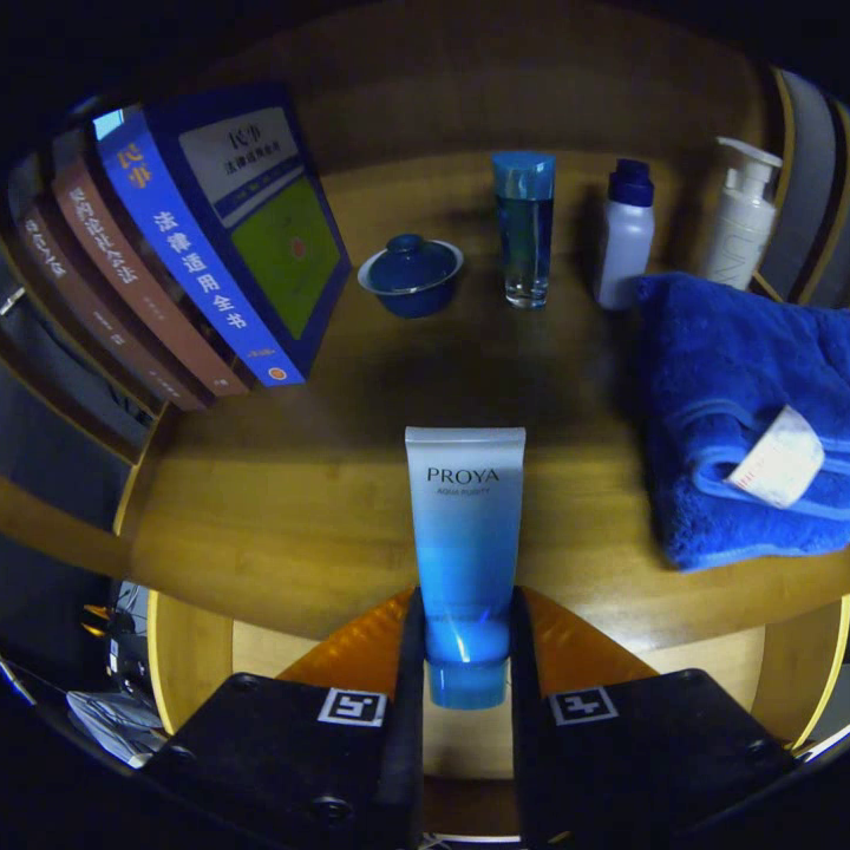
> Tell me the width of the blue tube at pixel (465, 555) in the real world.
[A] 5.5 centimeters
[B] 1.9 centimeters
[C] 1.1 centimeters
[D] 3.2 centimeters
[D]
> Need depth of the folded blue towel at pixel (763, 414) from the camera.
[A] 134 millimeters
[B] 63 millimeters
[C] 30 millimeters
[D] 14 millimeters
[A]
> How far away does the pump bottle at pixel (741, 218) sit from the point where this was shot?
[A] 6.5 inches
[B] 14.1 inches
[A]
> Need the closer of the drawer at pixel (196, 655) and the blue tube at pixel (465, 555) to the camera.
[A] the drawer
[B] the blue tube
[B]
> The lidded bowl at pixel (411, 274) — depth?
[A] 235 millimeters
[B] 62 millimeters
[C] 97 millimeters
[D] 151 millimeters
[A]
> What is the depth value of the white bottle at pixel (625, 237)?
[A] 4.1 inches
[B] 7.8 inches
[B]
